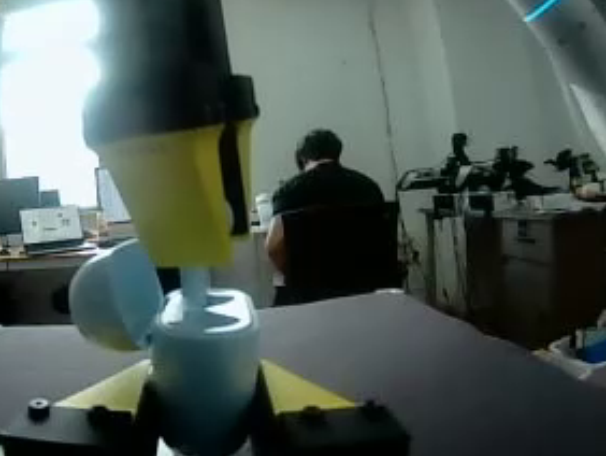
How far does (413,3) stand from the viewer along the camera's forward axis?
8.841ft

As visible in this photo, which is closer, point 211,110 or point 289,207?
point 211,110

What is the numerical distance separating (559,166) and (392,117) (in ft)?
3.911

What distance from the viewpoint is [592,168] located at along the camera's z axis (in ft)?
7.508

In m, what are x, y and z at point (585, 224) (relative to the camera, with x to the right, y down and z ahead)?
(1.091, 0.010, 1.483)

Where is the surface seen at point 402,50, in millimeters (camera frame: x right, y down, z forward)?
(727, -1181, 2890)

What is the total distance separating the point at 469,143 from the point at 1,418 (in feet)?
8.999

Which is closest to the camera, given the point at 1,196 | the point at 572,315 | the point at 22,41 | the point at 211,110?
the point at 211,110

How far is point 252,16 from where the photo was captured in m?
2.711

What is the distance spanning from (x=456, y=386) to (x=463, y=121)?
252.3 centimetres

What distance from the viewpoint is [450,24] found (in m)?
2.560

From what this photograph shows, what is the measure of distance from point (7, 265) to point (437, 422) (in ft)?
6.949

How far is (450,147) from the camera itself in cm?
271.9

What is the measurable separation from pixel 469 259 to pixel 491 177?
1.479 ft

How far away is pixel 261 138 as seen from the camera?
108.99 inches

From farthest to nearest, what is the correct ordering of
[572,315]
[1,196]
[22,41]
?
1. [22,41]
2. [1,196]
3. [572,315]

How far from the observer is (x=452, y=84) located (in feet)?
8.451

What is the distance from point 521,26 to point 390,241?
2.132 m

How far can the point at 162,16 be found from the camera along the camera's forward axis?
0.081m

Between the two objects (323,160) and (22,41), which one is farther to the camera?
(22,41)

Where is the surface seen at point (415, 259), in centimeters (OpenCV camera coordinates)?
(70.3, 19.6, 274.4)

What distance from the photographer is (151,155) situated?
0.084 metres
